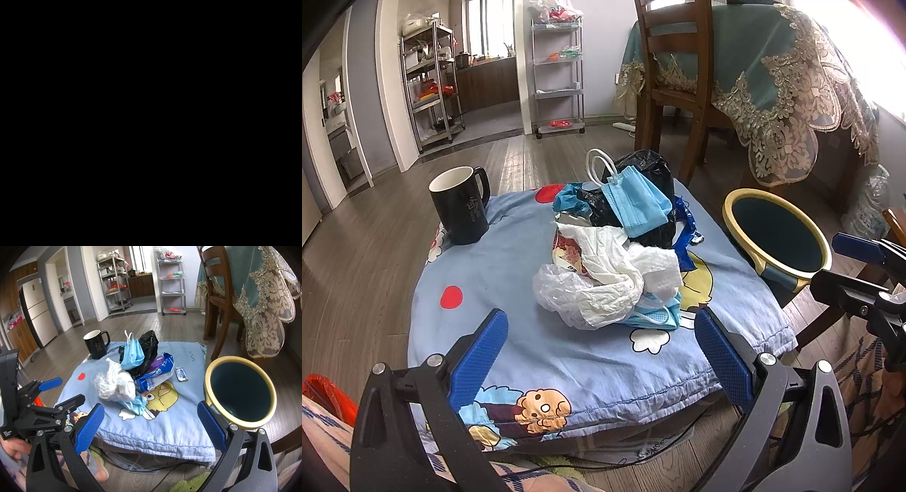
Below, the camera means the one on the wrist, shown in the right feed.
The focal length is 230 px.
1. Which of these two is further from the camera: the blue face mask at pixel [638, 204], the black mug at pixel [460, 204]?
the black mug
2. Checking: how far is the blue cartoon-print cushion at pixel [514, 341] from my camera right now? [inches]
9.4 inches
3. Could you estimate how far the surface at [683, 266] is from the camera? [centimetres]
23.4 centimetres
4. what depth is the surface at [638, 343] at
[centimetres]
24.2 centimetres
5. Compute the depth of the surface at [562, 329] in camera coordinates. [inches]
10.0 inches
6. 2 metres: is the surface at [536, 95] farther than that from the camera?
no
